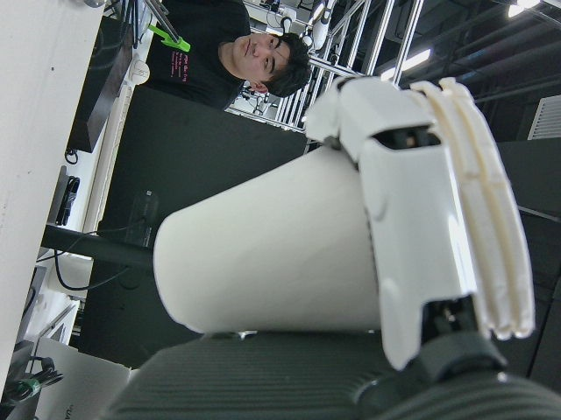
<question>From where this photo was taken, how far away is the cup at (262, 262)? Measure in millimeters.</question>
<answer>113mm</answer>
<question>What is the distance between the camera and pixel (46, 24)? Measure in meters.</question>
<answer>0.388m</answer>
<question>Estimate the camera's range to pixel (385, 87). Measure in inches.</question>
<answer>4.2in</answer>
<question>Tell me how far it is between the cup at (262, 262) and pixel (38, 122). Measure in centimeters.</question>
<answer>42.1cm</answer>
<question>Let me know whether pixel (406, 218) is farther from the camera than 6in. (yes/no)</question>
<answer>no</answer>
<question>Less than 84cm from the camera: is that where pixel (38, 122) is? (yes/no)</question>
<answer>yes</answer>
